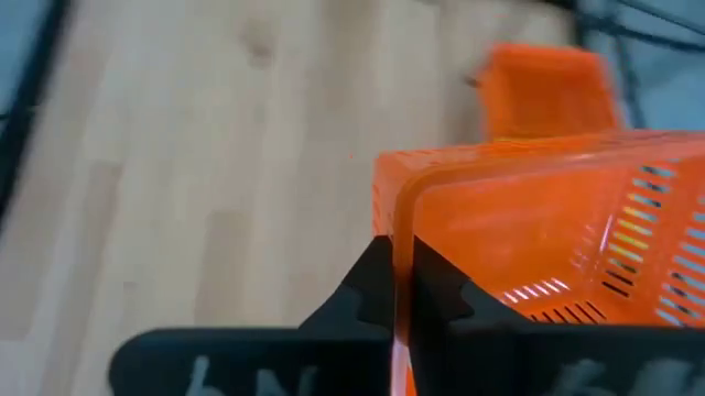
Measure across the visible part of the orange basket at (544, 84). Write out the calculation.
Real span ≈ 16.2 cm
Edges: (480, 92), (608, 86)
Span in pixels = √((608 - 480)² + (92 - 86)²) = 128 px
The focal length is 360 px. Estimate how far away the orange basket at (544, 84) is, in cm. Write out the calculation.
Depth = focal length × real span / span in pixels = 360 × 16.2 / 128 = 45.6 cm
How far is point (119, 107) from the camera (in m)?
0.406
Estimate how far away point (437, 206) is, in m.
0.157
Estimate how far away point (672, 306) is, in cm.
16.8
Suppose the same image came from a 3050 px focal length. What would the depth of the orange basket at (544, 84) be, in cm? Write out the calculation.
Depth = focal length × real span / span in pixels = 3050 × 16.2 / 128 = 386.0 cm
